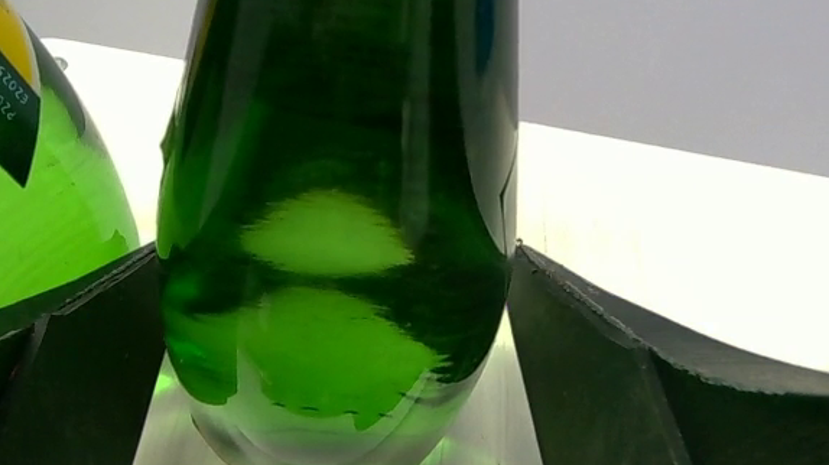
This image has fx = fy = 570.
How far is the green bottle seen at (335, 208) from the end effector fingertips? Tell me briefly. About 6.5 cm straight-line.
